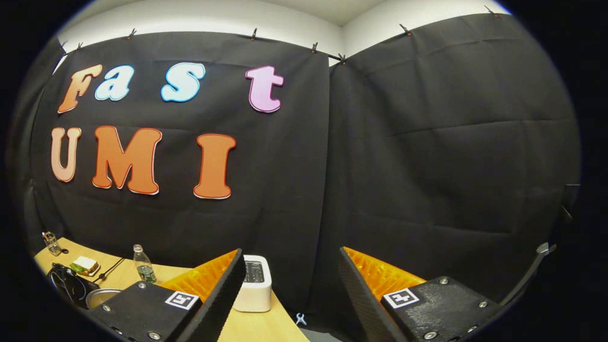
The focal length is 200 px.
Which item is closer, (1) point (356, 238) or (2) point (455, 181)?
(2) point (455, 181)

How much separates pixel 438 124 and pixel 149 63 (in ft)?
3.892

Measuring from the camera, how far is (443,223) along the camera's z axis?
0.535 meters

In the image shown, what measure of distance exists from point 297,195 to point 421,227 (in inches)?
21.97

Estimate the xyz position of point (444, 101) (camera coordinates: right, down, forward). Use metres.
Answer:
(0.527, -0.294, 0.561)

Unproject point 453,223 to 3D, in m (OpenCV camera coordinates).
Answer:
(0.506, 0.185, 0.506)

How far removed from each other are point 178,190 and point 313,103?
2.483 ft

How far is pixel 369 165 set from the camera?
2.682 ft

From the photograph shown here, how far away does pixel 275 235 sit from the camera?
2.891 ft

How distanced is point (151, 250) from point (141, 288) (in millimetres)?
877

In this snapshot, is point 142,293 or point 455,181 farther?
point 455,181

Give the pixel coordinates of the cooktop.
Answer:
(66,283)

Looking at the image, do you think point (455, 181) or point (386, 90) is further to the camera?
point (386, 90)

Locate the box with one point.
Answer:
(252, 292)

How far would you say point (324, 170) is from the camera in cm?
95.3

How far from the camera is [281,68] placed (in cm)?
83.7

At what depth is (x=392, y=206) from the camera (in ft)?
2.325

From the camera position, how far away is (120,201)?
0.548 metres

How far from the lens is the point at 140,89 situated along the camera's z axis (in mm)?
544
